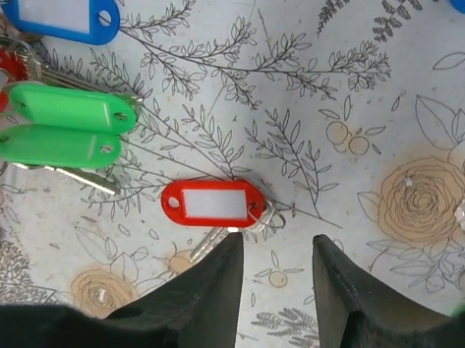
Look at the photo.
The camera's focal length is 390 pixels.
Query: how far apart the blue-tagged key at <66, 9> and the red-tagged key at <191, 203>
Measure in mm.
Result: 94
